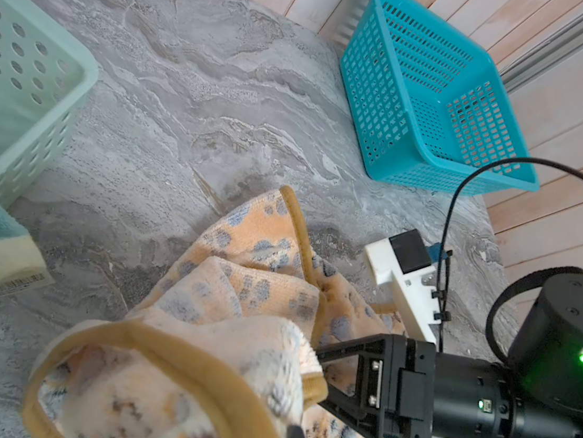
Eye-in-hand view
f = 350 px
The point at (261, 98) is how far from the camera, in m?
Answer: 0.44 meters
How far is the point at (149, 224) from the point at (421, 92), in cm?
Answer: 58 centimeters
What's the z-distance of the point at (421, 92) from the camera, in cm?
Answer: 69 centimeters
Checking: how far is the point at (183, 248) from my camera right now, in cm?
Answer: 31 centimeters
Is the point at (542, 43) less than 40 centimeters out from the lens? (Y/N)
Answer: N
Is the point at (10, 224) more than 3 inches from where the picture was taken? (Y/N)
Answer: Y
